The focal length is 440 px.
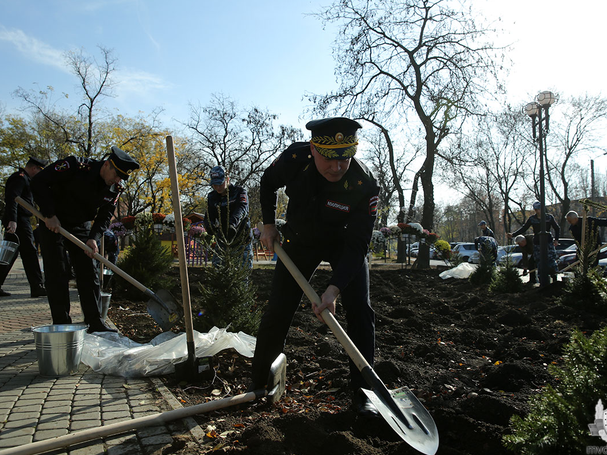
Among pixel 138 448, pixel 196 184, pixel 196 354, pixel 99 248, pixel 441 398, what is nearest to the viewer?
pixel 138 448

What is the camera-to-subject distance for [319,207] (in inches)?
116

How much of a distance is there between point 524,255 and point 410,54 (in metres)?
11.1

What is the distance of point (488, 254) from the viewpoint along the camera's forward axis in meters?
10.8

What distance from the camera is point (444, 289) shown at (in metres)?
9.84

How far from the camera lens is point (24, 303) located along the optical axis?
7.05m

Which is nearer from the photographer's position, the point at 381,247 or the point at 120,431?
the point at 120,431

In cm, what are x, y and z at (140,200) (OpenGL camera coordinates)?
(-1184, 199, -3180)

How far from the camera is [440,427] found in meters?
2.52

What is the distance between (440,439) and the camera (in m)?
2.40

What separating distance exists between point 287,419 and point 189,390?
3.92 feet

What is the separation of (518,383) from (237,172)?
96.6ft

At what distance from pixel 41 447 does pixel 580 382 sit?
2.44 meters

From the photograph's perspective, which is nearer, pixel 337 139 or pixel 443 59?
pixel 337 139

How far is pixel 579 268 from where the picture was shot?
702cm

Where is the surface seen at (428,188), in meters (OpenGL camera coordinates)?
(5.76, 1.81, -20.06)

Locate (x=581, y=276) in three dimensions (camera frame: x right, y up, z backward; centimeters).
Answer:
(437, -77, -684)

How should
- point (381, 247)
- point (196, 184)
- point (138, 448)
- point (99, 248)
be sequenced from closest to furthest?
point (138, 448), point (99, 248), point (381, 247), point (196, 184)

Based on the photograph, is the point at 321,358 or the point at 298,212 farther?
the point at 321,358

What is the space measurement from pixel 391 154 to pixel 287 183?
21.4 m

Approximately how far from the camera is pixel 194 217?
1704 centimetres

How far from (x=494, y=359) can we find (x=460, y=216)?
71.5m

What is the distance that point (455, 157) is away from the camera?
23.5m
